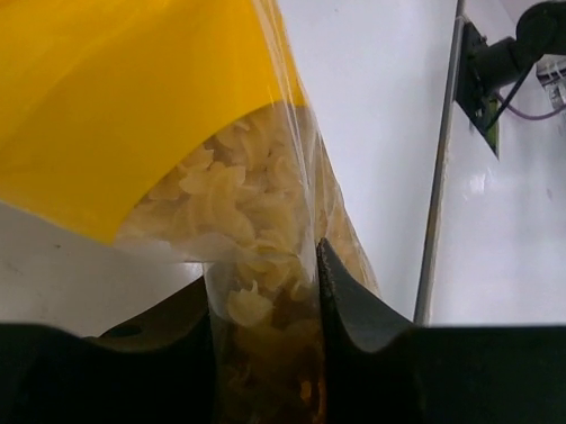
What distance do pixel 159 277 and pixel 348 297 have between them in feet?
0.59

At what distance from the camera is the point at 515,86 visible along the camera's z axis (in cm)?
60.2

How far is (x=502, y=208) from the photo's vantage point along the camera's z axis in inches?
23.31

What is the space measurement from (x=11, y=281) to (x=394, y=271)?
29.9cm

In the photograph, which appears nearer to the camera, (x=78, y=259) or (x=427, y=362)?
(x=427, y=362)

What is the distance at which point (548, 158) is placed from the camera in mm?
792

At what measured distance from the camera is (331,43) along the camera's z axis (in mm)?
418

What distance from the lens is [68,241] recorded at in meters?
0.23

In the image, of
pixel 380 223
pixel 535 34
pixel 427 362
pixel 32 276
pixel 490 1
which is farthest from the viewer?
pixel 490 1

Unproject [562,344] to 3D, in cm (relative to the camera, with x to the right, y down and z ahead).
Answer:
(2.2, 1.0, 3.4)

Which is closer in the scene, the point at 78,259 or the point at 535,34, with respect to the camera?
the point at 78,259

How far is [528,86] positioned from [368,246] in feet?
2.11

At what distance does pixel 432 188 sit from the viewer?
48.7 centimetres

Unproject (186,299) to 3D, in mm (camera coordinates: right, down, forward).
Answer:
(-21, 19, 96)

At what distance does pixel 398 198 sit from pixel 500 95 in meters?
0.37

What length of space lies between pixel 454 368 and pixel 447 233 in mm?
473

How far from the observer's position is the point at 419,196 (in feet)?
1.51

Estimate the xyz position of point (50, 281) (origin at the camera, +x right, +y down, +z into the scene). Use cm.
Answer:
(-11.2, 3.3, 21.6)

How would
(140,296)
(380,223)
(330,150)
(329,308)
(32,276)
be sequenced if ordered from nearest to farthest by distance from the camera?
(329,308)
(32,276)
(140,296)
(330,150)
(380,223)

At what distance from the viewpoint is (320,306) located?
0.308ft

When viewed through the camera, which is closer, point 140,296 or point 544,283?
point 140,296

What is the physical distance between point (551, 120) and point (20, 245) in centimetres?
96.4

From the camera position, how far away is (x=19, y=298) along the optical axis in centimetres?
20.7
